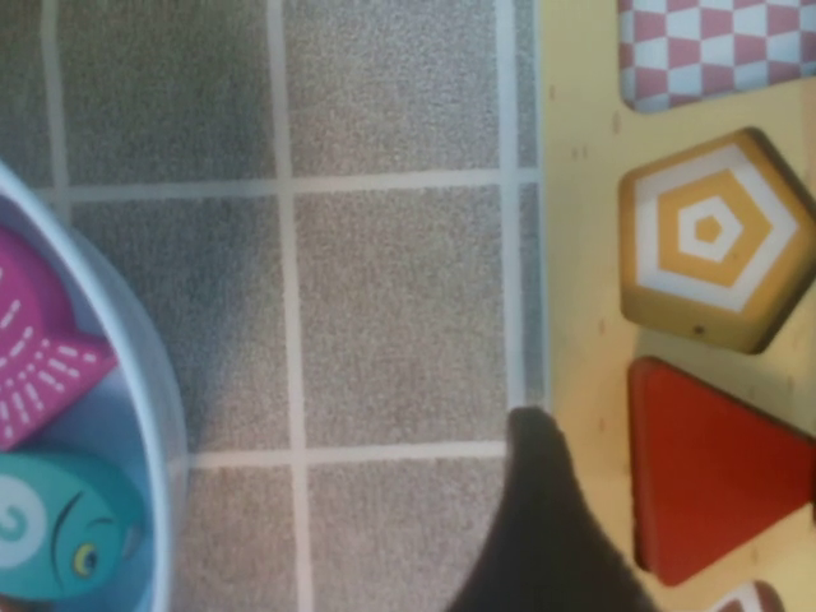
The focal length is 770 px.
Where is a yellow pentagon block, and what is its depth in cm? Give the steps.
Position in the image: (718, 226)
Opposite edges: (717, 139), (717, 344)
Apparent span = 344 - 139 = 205 px
Real span ≈ 3.5 cm
Depth = focal length * real span / apparent span = 770 * 3.5 / 205 = 13.1 cm
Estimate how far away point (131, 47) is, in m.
0.136
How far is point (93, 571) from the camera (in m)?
0.127
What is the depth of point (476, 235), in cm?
13.7
